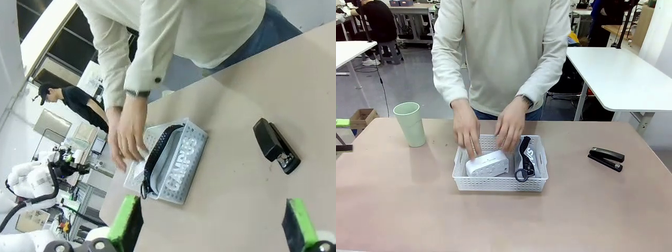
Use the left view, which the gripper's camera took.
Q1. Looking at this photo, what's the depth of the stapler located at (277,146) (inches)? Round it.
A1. Depth: 15 in.

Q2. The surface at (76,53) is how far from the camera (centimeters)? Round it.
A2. Its depth is about 647 cm.

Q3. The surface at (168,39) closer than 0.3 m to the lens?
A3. Nope.

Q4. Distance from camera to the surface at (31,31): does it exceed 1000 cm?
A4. Nope.

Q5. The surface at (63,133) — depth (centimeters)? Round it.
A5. It's about 615 cm away.

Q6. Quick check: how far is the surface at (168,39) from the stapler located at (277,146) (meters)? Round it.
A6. Around 0.34 m.

